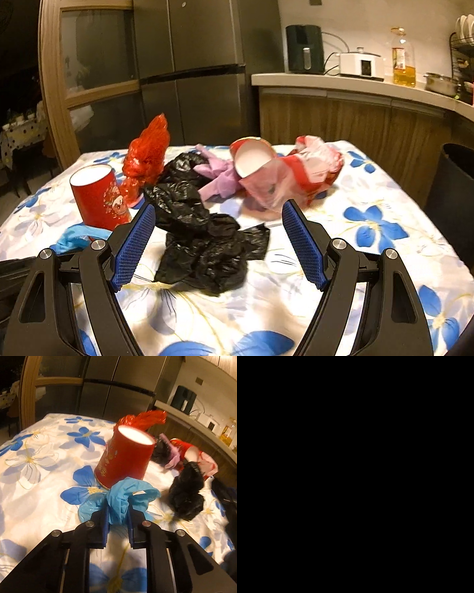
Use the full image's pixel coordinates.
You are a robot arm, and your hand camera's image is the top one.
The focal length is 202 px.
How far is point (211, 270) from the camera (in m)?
0.138
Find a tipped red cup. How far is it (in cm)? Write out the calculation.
Pixel: (252, 157)
Opposite edges: (234, 163), (268, 142)
Size in the image = sqrt((268 - 234)**2 + (163 - 142)**2) = 40 px
Actual size ~ 5.2 cm
Depth = focal length * actual size / size in the image = 202 * 5.2 / 40 = 26.3 cm
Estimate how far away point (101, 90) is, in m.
1.001
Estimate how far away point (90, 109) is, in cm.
100.3
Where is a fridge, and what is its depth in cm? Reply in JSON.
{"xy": [188, 41], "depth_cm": 84.4}
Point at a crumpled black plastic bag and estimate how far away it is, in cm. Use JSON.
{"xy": [201, 240], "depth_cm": 14.8}
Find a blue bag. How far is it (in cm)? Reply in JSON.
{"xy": [75, 235], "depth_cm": 14.3}
